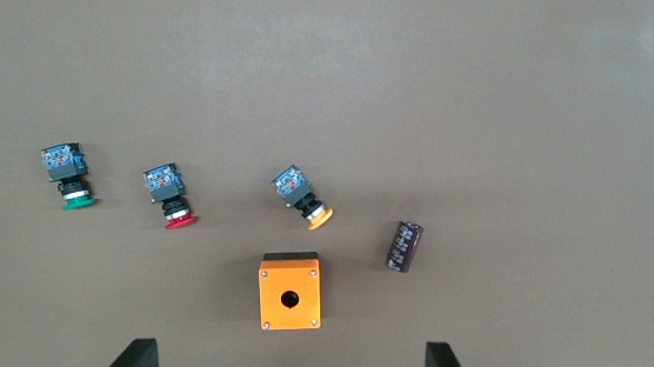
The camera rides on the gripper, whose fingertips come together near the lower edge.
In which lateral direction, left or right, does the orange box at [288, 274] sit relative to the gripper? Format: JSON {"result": "left"}
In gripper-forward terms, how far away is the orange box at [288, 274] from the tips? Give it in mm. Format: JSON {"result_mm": 373}
